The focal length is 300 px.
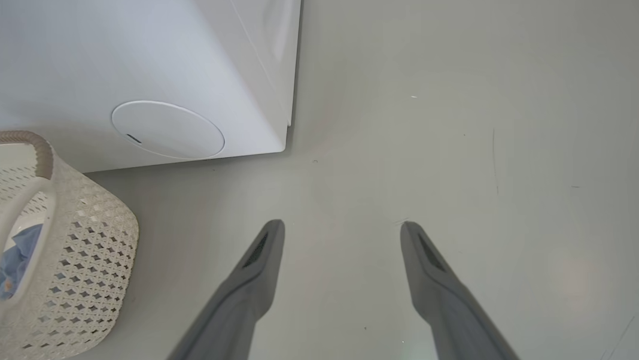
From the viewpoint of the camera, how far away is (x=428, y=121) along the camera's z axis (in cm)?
33.8

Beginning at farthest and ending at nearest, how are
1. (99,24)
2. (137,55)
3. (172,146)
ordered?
(172,146) → (137,55) → (99,24)

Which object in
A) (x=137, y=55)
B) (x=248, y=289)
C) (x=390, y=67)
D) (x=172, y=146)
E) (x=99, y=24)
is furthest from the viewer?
(x=390, y=67)

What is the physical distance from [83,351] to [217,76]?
0.313 metres

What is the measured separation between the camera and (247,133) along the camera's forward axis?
30.5 centimetres

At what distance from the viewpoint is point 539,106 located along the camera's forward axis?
1.024 ft

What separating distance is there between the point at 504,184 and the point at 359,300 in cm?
18.6

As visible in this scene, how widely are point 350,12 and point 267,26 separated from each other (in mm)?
200

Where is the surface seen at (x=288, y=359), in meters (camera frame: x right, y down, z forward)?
(-0.029, 0.167, 0.271)

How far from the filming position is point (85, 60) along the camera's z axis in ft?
0.720

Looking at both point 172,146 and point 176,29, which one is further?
point 172,146

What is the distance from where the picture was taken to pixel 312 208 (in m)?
0.327

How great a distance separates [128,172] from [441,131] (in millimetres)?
415

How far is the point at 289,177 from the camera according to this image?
350 millimetres

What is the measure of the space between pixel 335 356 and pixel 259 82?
261mm

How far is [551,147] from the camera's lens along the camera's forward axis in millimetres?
290

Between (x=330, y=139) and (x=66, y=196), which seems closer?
(x=66, y=196)

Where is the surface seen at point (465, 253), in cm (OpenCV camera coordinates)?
(13.9, 7.0, 27.0)

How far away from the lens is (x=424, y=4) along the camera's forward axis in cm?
41.5

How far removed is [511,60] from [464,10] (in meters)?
0.108

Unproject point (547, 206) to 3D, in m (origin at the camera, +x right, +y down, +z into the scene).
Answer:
(0.222, 0.026, 0.269)

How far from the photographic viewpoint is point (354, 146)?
0.346 m

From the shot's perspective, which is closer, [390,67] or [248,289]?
[248,289]
